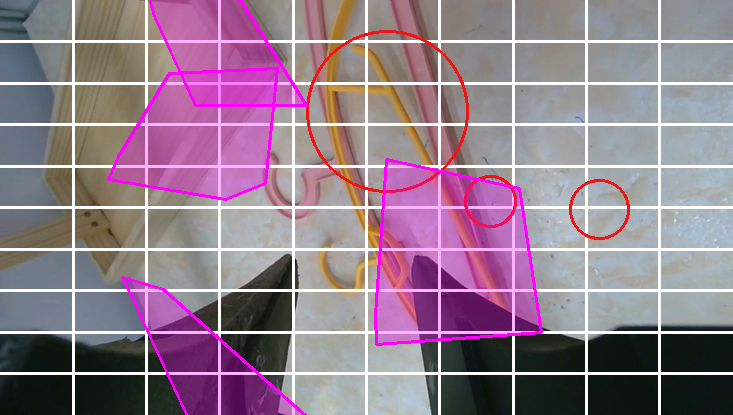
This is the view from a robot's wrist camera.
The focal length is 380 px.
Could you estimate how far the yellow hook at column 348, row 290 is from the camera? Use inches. 15.7
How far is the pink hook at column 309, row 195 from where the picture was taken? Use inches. 15.3
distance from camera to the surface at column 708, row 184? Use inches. 8.5
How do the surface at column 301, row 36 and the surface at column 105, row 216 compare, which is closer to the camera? surface at column 301, row 36
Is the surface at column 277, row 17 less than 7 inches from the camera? no
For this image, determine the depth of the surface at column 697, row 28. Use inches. 7.9
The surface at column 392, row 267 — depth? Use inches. 13.8
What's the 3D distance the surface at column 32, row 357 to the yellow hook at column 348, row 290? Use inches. 14.7
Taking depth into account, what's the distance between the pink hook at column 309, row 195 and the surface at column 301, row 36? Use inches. 5.9
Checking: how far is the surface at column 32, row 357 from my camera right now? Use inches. 1.3
